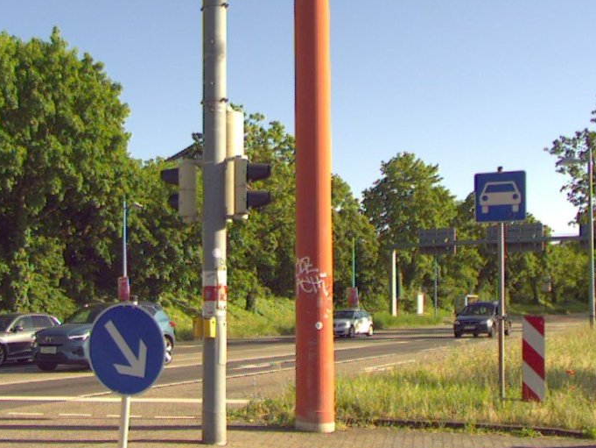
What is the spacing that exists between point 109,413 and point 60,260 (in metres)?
31.2

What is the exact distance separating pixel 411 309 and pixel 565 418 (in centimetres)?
6295

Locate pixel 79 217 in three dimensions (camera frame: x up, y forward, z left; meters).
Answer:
(0.36, 46.94, 12.21)

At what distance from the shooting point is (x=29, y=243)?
123ft

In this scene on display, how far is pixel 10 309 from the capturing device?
36.9m

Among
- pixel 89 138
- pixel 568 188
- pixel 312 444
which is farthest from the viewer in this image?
pixel 568 188

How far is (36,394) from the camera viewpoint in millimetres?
12908

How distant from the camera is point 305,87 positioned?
33.3 feet

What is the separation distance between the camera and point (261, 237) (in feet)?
189

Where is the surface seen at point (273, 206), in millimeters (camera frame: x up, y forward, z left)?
(1004, 54649, 1673)

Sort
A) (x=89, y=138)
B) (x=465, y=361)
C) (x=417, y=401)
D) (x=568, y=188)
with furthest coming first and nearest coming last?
1. (x=568, y=188)
2. (x=89, y=138)
3. (x=465, y=361)
4. (x=417, y=401)

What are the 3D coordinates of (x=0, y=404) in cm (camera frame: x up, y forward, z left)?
(-247, 1166, 422)

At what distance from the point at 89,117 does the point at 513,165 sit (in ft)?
88.3

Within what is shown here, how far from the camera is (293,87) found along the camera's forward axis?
1014cm

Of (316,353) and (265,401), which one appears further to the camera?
(265,401)

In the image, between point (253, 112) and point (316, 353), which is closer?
point (316, 353)

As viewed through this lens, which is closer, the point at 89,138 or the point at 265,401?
the point at 265,401

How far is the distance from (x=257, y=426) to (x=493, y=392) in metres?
2.90

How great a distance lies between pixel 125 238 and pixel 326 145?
1283 inches

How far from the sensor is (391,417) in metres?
10.4

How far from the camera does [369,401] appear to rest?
35.1 ft

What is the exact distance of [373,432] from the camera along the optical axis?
9.49m

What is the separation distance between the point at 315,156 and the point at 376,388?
3080 millimetres
